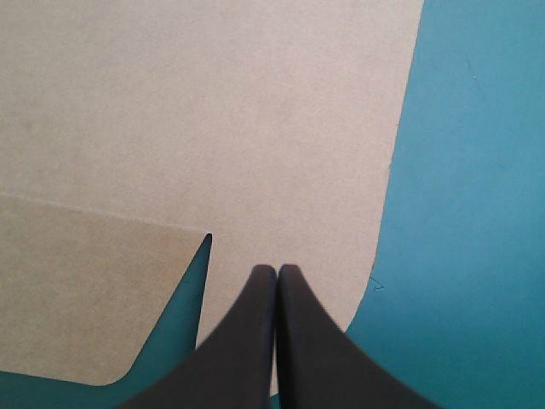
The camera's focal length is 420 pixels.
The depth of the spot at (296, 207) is 252 mm.
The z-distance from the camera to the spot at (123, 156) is 237 mm.
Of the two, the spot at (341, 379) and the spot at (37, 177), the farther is the spot at (37, 177).
